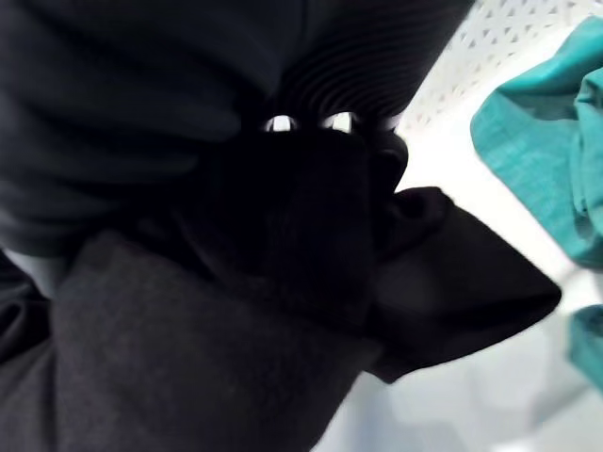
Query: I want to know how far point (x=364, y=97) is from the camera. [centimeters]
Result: 6.8 cm
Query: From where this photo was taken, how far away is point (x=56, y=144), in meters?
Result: 0.039 m
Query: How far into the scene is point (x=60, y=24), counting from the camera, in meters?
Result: 0.029 m
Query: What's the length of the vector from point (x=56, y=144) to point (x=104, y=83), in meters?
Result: 0.011 m
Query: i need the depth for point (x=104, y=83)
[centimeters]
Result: 3.7 cm
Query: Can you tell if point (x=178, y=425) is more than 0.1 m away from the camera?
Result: no
